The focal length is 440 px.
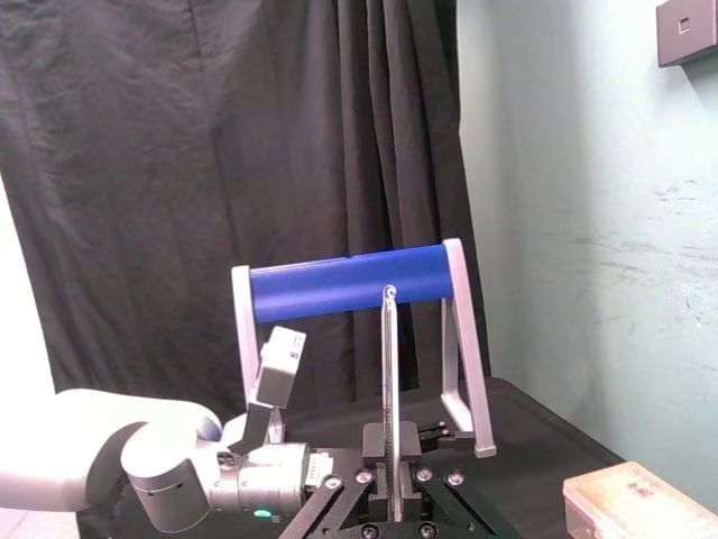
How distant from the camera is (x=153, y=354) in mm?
1329

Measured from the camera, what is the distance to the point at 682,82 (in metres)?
0.661

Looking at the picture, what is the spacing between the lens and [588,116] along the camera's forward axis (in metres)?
0.854

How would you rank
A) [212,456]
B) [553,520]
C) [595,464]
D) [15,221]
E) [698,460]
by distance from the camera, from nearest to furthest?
[212,456]
[553,520]
[595,464]
[698,460]
[15,221]

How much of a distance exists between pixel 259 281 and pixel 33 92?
122.4cm

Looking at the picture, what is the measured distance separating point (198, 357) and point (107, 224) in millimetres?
477

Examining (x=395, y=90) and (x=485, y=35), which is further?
(x=485, y=35)

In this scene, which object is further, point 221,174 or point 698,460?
point 221,174

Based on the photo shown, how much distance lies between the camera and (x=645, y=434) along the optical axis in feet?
2.791

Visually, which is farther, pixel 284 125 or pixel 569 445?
pixel 284 125

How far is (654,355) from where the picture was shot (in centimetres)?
79.5

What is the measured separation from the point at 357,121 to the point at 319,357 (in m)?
0.619

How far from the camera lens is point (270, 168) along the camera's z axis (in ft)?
3.960

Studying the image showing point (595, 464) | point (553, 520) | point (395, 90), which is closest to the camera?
point (553, 520)

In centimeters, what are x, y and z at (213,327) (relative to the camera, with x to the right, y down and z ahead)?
(-43.8, 14.8, 129.1)

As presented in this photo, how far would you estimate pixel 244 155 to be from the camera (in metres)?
1.210

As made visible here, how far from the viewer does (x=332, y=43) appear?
1.101 metres

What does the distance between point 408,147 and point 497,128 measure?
39.8 centimetres

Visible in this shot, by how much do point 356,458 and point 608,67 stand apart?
0.807m

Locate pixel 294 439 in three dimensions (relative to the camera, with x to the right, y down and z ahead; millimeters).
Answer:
(-106, 249, 674)

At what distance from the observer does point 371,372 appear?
112.8 centimetres

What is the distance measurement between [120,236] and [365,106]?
0.812m

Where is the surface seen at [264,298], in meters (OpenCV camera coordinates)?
(-0.125, 0.027, 0.558)
